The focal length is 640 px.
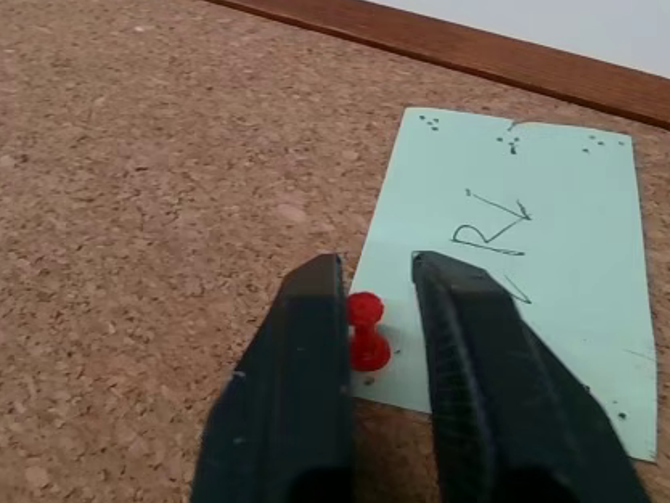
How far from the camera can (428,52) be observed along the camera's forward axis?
16.0 cm

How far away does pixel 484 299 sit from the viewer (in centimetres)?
8.3

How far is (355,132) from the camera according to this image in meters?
0.142

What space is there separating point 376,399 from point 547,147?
0.236 ft

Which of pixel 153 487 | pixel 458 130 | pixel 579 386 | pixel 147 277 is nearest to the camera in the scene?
pixel 579 386

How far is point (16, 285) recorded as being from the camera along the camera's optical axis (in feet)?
0.375

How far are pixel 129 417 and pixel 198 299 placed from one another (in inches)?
0.92

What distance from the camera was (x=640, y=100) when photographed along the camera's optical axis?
5.79 inches

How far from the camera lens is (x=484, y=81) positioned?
0.155 metres

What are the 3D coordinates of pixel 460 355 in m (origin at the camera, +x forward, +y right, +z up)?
(0.075, 0.014, -0.012)

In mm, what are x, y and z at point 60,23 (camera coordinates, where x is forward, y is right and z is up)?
(174, -78, 65)

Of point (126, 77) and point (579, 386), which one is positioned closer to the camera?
point (579, 386)

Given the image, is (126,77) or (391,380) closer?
(391,380)

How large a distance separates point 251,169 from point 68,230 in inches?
1.53

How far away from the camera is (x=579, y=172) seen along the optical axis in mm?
134

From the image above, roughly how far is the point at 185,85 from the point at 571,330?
0.341ft

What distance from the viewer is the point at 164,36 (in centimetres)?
16.8

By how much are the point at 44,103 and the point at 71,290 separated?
2.37 inches

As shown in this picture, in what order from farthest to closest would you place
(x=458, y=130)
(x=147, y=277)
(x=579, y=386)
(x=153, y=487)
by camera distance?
(x=458, y=130) > (x=147, y=277) > (x=153, y=487) > (x=579, y=386)

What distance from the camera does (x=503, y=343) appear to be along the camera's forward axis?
0.245ft

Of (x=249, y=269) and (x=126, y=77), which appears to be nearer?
(x=249, y=269)

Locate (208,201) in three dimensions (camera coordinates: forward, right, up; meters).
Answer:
(0.128, -0.026, 0.010)

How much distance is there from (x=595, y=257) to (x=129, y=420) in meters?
0.087
